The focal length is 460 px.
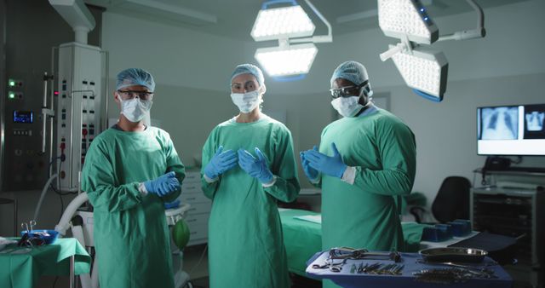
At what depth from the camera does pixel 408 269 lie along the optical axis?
1.52 metres

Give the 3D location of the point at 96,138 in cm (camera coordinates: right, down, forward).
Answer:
(-88, -3, 229)

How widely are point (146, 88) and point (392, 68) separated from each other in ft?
12.2

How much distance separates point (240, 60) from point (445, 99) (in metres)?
2.67

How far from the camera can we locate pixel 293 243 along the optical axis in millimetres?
3242

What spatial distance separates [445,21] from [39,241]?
4559 mm

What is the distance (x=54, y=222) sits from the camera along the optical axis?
4.55 m

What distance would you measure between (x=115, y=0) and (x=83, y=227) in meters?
2.29

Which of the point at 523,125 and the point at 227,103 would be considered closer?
the point at 523,125

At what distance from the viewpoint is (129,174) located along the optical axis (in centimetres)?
231

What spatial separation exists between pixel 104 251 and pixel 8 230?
2.63 meters

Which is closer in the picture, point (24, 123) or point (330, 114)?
point (24, 123)

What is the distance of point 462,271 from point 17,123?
403cm

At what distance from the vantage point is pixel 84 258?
2426mm

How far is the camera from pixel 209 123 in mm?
5805

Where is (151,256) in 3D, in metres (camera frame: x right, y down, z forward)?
(-0.59, 0.55, 2.25)

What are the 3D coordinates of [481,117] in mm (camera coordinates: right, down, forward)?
(2081, -267, 4582)

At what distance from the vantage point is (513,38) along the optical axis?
467 cm

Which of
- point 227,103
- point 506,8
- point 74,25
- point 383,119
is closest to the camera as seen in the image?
point 383,119

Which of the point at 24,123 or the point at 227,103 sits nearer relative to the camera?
the point at 24,123

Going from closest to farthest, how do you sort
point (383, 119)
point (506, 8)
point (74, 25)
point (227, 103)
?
point (383, 119)
point (74, 25)
point (506, 8)
point (227, 103)

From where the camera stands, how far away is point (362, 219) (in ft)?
7.07

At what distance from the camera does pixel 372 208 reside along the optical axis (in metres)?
2.16
